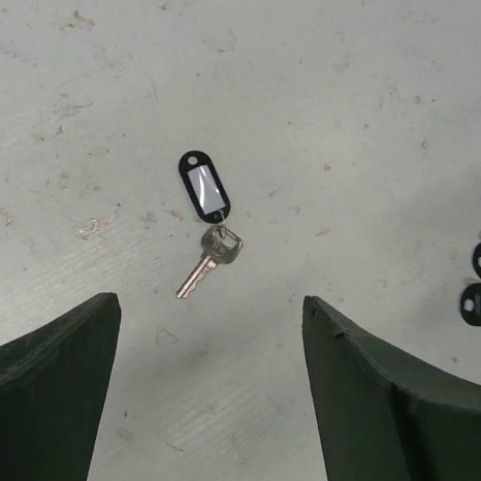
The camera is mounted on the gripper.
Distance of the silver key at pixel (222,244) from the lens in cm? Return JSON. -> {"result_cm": 28.0}
